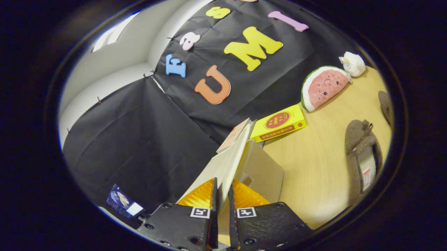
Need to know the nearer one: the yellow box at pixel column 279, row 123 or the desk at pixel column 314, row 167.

the desk

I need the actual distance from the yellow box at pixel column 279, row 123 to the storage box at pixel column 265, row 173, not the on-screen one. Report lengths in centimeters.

32.1 cm

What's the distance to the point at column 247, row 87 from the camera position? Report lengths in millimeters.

783 mm

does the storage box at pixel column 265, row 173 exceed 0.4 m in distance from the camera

nope

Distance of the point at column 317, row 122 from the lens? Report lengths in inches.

13.1 in

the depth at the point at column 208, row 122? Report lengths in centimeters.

112.5 cm

